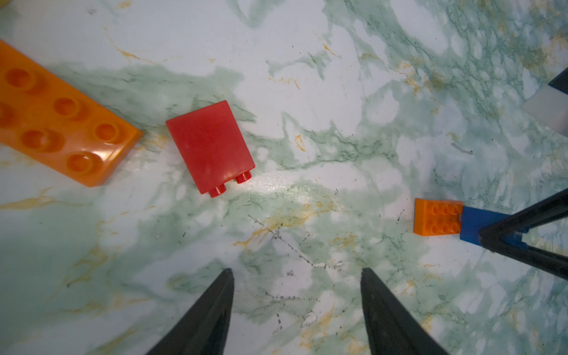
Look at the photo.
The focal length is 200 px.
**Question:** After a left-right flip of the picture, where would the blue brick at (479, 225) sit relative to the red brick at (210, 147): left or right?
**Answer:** left

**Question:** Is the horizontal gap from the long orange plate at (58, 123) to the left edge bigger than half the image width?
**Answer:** no

